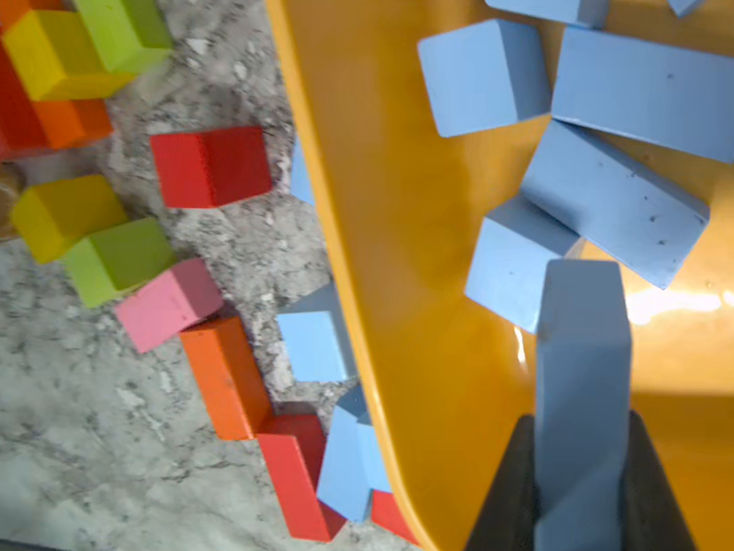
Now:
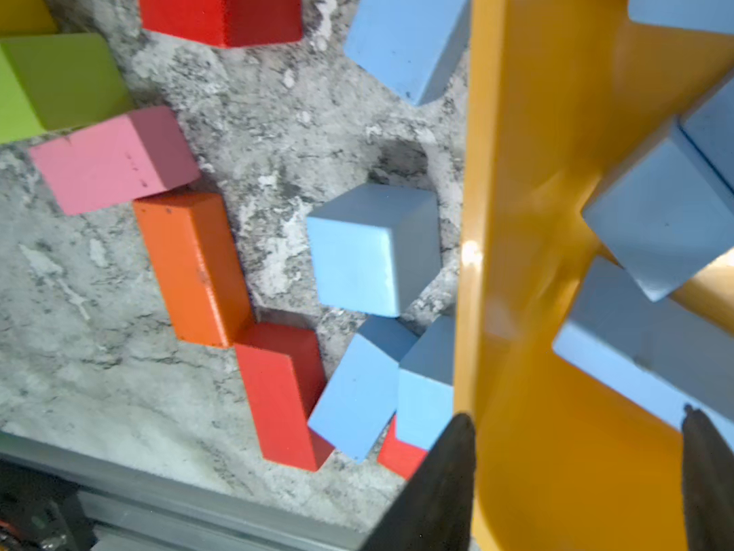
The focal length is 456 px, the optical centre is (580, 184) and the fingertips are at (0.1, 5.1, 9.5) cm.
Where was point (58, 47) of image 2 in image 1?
[125, 232]
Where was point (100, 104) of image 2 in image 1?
[154, 265]
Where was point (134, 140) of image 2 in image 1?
[175, 286]
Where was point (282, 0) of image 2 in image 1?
[254, 166]
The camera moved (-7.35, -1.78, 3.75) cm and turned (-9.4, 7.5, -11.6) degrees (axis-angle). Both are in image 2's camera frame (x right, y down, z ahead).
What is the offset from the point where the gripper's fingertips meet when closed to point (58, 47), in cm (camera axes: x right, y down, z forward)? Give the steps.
In image 1: (125, 232)
Lens distortion: small
Corrected for the turn = (125, 232) rotated by (9.4, -7.5, 11.6) degrees = (-13, 43)
Shift in x = -13 - 58 = -71 px
Pixels from centre = -13 - 580 = -593 px
Depth = (focal length * move right - pixels from centre * move ahead) / shift = (456 * (-7.35) - (-593) * 3.75) / (-71) = (-3351.6 - (-2223.75)) / (-71) = -1127.85 / (-71) = 15.9 cm
Right of the camera ~ -18.3 cm
Down from the camera ~ -4.4 cm
From the fingertips = (right, down, depth) - fingertips = (-18.3, -4.4, 15.9) - (0.1, 5.1, 9.5) = (-18.4, -9.5, 6.4) cm
Between the fingers? no
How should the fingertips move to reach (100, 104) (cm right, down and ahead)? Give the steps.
In image 1: (154, 265)
Lens distortion: small
Corrected for the turn = (154, 265) rotated by (9.4, -7.5, 11.6) degrees = (25, 90)
Shift in x = 25 - 100 = -75 px
Pixels from centre = 25 - 580 = -555 px
Depth = (focal length * move right - pixels from centre * move ahead) / shift = (456 * (-7.35) - (-555) * 3.75) / (-75) = (-3351.6 - (-2081.25)) / (-75) = -1270.35 / (-75) = 16.9 cm
Right of the camera ~ -17.9 cm
Down from the camera ~ -2.7 cm
From the fingertips = (right, down, depth) - fingertips = (-17.9, -2.7, 16.9) - (0.1, 5.1, 9.5) = (-18.0, -7.8, 7.4) cm
Between the fingers? no
